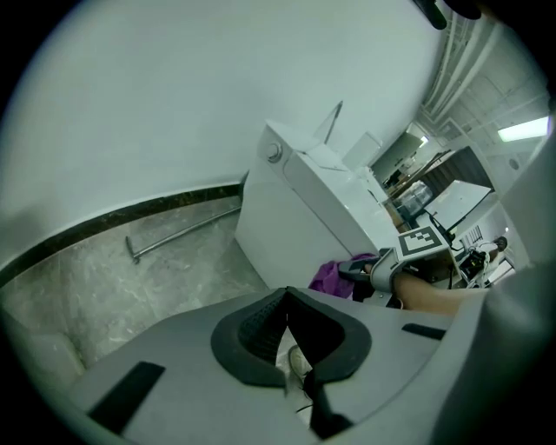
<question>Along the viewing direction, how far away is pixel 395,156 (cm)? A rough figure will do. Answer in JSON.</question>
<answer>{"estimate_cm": 313}</answer>
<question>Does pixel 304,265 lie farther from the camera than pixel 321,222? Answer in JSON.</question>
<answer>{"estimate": true}</answer>
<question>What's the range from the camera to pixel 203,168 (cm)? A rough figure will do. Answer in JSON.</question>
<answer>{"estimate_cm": 51}</answer>
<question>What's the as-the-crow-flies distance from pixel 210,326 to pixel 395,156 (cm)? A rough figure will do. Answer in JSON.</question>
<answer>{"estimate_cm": 527}</answer>
